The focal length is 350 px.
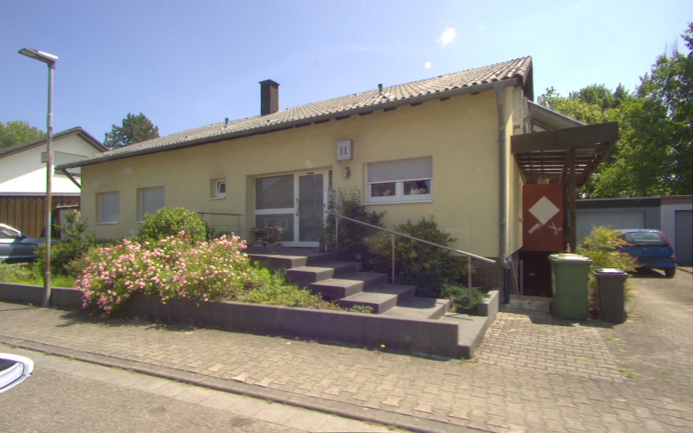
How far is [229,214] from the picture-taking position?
10.0 meters

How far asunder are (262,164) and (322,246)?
3060 mm

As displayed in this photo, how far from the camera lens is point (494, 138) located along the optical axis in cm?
708

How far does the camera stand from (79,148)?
66.7 feet

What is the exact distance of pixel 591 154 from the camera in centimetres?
855

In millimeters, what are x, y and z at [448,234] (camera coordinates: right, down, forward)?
(2129, 235, 7450)

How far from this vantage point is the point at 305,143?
9.34 m

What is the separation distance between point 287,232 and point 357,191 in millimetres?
2739

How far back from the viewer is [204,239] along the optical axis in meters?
7.86

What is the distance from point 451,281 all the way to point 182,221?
5866 millimetres

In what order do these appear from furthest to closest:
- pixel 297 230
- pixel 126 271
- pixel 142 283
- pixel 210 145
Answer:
pixel 210 145 > pixel 297 230 > pixel 126 271 > pixel 142 283

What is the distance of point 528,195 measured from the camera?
1256 centimetres

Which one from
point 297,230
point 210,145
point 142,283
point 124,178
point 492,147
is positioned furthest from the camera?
point 124,178

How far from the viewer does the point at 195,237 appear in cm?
781

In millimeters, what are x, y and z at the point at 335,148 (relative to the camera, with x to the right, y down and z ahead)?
(-281, -1789, 8895)

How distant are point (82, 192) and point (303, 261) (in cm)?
1667

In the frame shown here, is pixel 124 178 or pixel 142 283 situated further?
pixel 124 178

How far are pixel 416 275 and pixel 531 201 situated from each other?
7.93 m

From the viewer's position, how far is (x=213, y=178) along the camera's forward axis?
11.0 m

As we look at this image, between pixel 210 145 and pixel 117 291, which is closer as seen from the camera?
pixel 117 291

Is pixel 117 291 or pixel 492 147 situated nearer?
pixel 117 291

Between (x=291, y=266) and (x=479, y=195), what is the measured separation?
403 centimetres

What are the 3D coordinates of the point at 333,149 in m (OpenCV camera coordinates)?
(-0.34, -1.80, 8.93)
